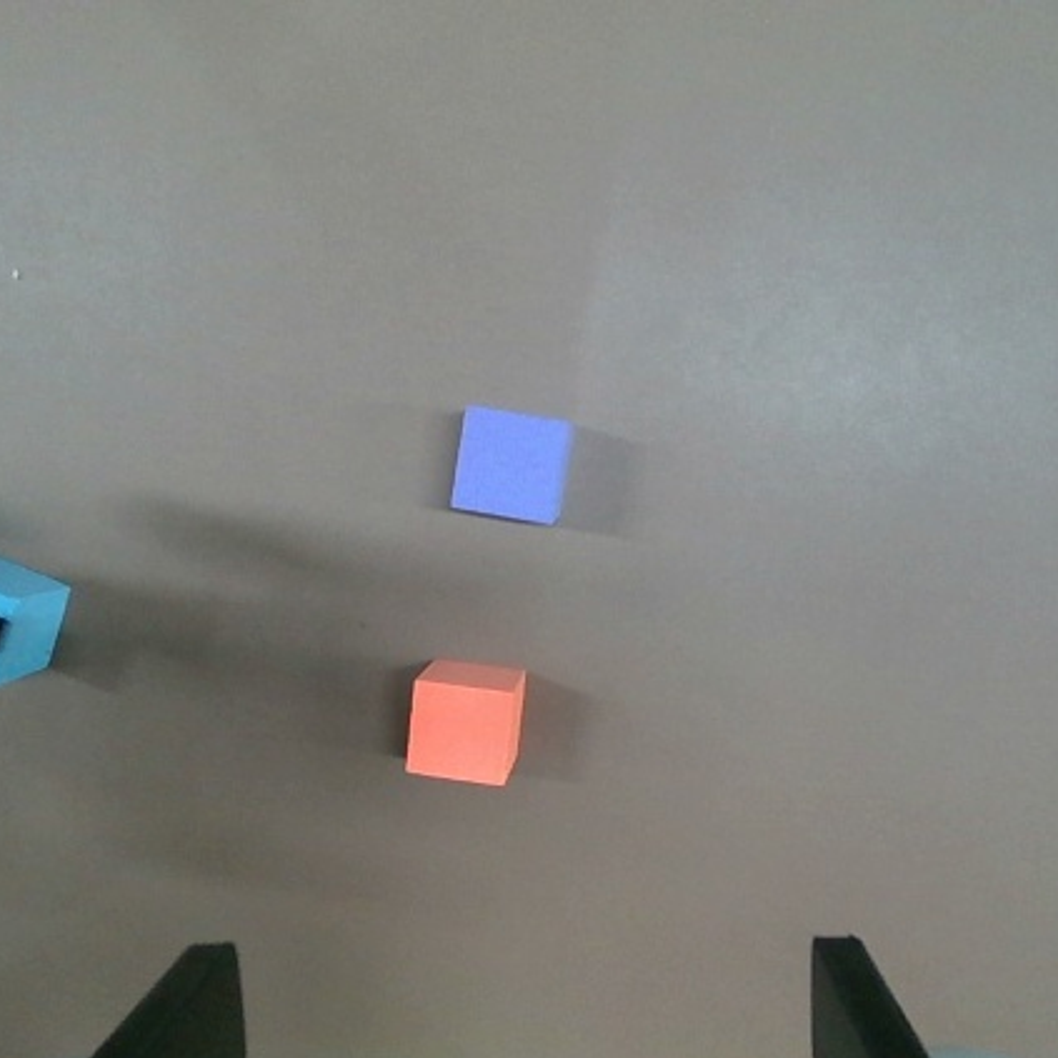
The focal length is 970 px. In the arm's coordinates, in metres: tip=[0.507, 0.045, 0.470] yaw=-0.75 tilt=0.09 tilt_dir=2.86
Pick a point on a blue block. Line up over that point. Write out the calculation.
Blue block: at (511, 451)
Where the gripper would land: (628, 581)
Offset right in the picture: about -0.065 m
Offset up in the picture: about 0.084 m
Picture right, in the arm's axes = (cos(yaw), sin(yaw)) = (cos(-0.75), sin(-0.75)) = (0.732, -0.682)
Picture up, in the arm's axes = (-sin(yaw), cos(yaw)) = (0.682, 0.732)
Move = offset right * picture right + offset up * picture up = -0.065 * (0.732, -0.682) + 0.084 * (0.682, 0.732) = (0.010, 0.106) m
Goal = tip + move = (0.507, 0.045) + (0.010, 0.106) = (0.517, 0.151) m
Length of the move = sqrt(0.010^2 + 0.106^2) = 0.106 m
Lined up already (within 0.02 m)? 0.106 >= 0.02, so no
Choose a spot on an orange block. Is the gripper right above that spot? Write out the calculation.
Orange block: at (466, 724)
Where the gripper would land: (628, 581)
Offset right in the picture: about -0.097 m
Offset up in the picture: about -0.081 m
Picture right, in the arm's axes = (cos(yaw), sin(yaw)) = (cos(-0.75), sin(-0.75)) = (0.732, -0.682)
Picture up, in the arm's axes = (-sin(yaw), cos(yaw)) = (0.682, 0.732)
Move = offset right * picture right + offset up * picture up = -0.097 * (0.732, -0.682) + (-0.081) * (0.682, 0.732) = (-0.126, 0.007) m
Goal = tip + move = (0.507, 0.045) + (-0.126, 0.007) = (0.381, 0.052) m
Length of the move = sqrt((-0.126)^2 + 0.007^2) = 0.126 m
Lined up (within 0.02 m)? 0.126 >= 0.02, so no
